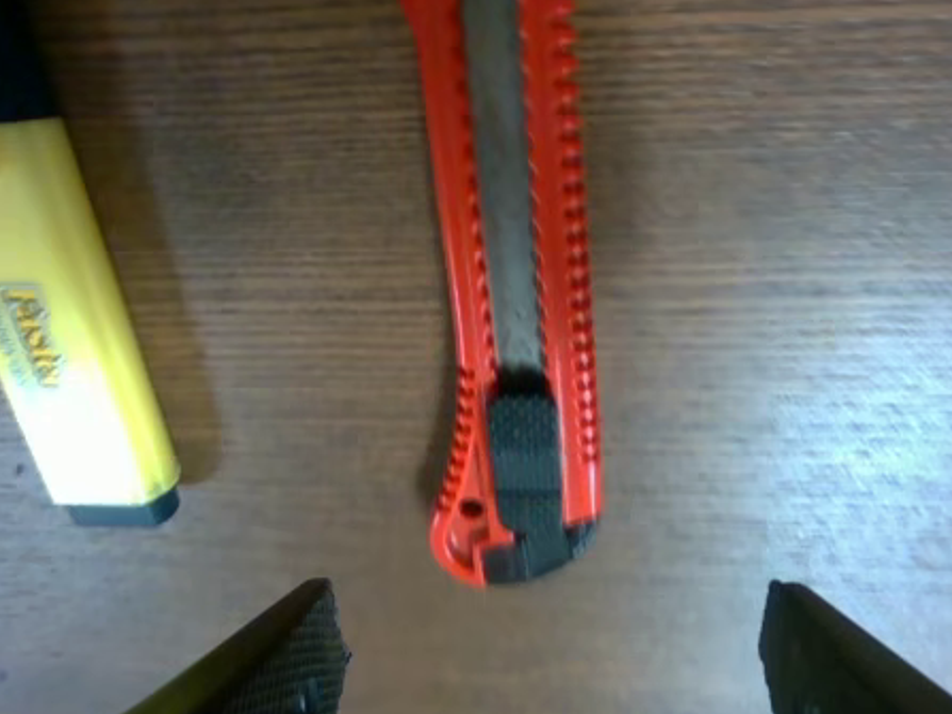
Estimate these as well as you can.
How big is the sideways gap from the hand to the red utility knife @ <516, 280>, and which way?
left 0.7 cm
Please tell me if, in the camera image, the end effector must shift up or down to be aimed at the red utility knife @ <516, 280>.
up
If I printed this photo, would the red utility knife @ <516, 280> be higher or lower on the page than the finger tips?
higher
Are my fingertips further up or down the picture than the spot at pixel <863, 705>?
up
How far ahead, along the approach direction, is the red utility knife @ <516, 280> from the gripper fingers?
about 4.4 cm
